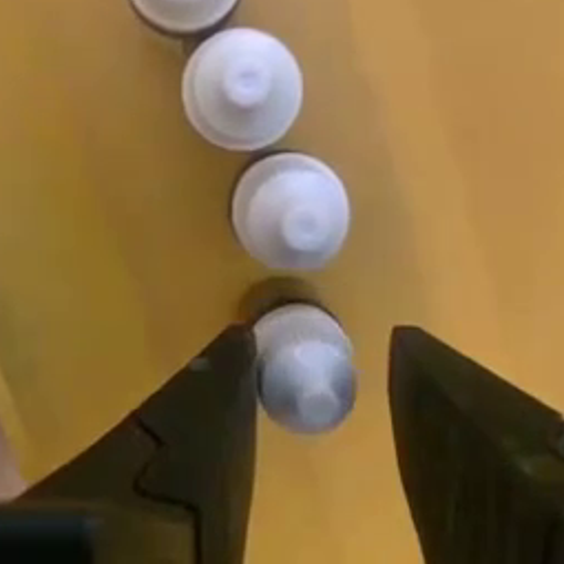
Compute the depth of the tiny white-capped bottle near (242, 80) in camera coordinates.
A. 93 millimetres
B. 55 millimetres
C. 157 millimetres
A. 93 millimetres
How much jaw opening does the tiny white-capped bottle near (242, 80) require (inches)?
0.6 inches
